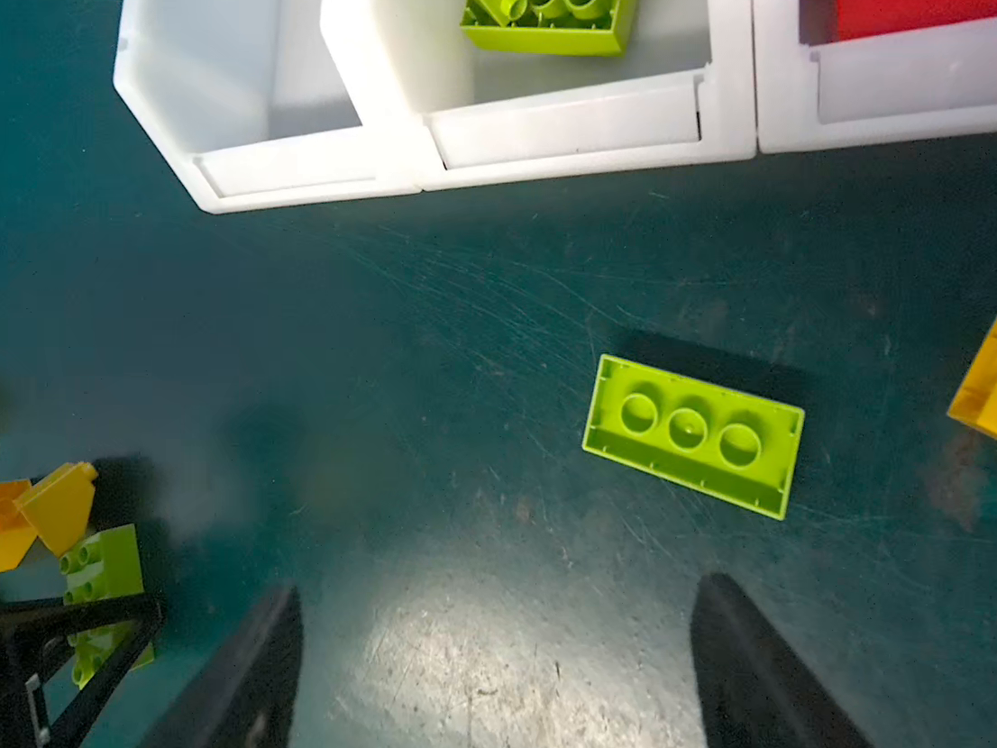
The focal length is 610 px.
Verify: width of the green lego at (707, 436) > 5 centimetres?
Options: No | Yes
No
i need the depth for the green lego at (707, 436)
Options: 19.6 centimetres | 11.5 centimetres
19.6 centimetres
